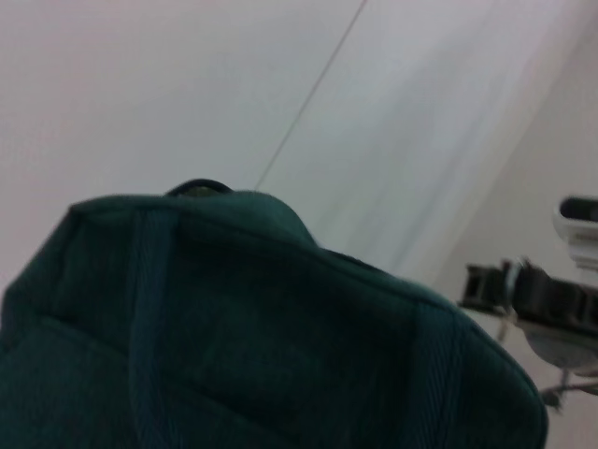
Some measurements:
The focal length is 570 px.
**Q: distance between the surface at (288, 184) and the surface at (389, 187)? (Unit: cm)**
33.2 cm

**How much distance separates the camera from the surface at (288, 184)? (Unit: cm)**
74.1 cm

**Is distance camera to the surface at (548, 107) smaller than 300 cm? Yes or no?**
yes

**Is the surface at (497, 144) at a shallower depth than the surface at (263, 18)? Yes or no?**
no

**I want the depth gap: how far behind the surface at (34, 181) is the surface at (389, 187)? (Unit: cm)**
58.1 cm

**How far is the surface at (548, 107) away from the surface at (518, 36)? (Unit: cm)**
61.1 cm

